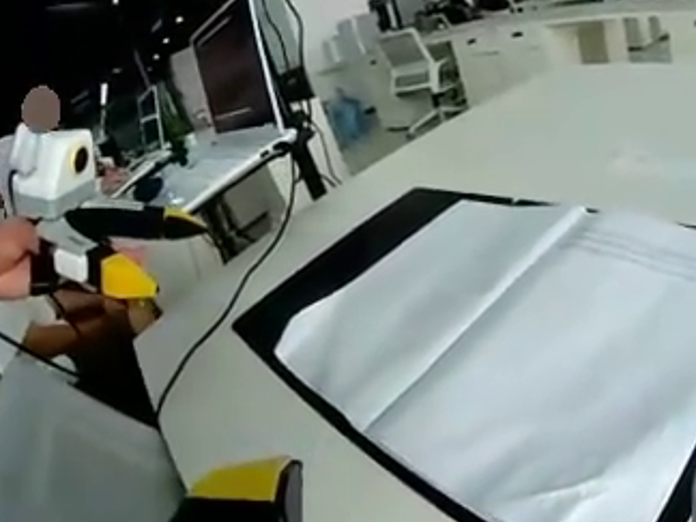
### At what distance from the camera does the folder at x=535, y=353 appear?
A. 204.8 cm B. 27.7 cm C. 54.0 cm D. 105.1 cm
B.

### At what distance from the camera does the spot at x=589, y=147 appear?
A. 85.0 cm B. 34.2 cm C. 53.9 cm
C.

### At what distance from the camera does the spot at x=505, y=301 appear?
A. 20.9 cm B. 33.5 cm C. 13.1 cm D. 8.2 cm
B.

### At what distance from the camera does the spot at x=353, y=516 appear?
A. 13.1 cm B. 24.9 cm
B.

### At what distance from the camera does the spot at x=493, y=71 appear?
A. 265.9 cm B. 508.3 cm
A.

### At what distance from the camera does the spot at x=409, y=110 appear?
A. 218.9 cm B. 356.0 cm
B.

